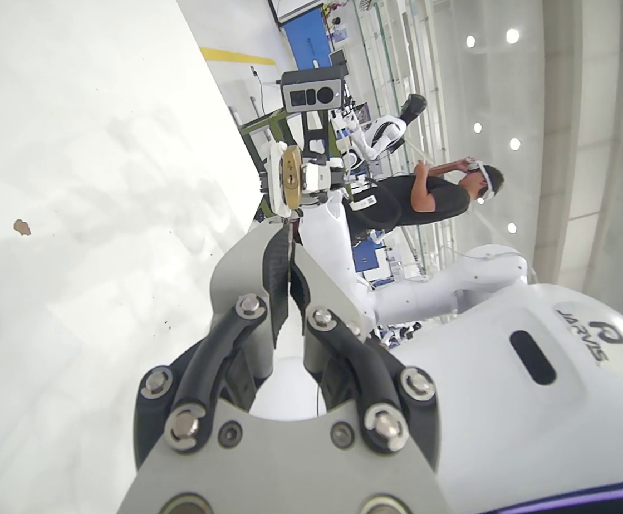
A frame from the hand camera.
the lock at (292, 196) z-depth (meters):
0.210
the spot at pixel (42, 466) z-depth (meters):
0.168
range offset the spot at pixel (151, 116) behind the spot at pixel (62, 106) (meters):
0.131
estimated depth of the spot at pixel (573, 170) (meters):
3.780
